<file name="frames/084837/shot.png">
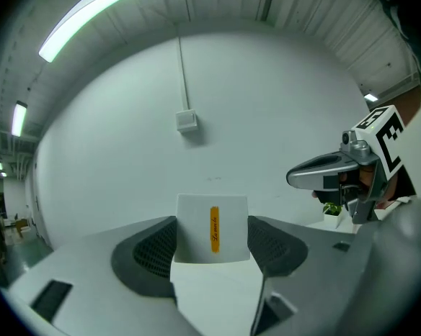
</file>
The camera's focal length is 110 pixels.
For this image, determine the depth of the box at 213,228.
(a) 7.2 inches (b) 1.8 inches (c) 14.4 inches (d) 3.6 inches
d
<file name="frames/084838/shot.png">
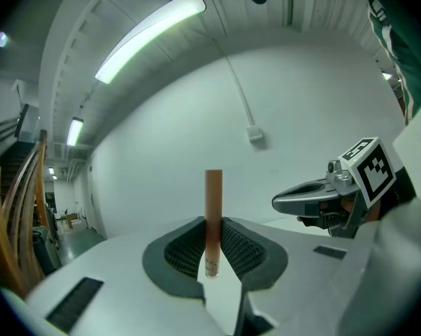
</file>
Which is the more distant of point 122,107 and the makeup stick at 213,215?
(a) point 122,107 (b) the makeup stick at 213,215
a
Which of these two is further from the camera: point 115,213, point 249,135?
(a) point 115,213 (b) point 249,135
a
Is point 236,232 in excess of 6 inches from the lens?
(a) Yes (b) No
b
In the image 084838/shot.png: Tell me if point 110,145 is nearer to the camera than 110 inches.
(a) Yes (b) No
a
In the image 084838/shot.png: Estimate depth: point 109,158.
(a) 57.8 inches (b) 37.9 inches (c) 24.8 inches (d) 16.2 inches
a
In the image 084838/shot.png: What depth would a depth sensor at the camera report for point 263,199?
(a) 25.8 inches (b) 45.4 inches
a
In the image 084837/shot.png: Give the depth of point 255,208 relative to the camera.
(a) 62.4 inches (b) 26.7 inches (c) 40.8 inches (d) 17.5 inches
d
